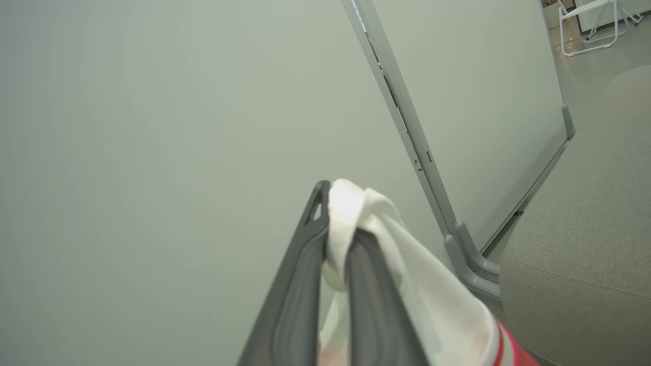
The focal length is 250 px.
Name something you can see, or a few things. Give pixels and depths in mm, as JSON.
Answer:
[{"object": "white chair", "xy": [589, 25], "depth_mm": 2284}]

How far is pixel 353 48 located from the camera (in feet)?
1.93

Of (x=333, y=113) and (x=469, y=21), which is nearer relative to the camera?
(x=333, y=113)

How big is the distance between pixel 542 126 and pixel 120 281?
1474 millimetres

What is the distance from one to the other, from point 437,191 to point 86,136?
824 mm

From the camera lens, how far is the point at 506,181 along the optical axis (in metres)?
0.92

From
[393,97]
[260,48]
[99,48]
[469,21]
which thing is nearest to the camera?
[99,48]

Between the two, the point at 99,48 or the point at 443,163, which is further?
the point at 443,163

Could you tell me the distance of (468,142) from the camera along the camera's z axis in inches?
31.50

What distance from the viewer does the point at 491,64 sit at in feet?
2.70

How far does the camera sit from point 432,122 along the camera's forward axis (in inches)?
28.49

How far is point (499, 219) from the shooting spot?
3.008 feet

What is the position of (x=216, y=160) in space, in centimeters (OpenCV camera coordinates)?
(-20.9, -6.2, 46.9)

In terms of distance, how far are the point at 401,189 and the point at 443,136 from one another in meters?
0.22

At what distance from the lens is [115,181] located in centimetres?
39.6

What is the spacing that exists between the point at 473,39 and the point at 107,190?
1039 mm

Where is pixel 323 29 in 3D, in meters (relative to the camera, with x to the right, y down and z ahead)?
(-0.005, -0.366, 0.545)

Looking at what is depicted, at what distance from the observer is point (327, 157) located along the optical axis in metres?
0.58
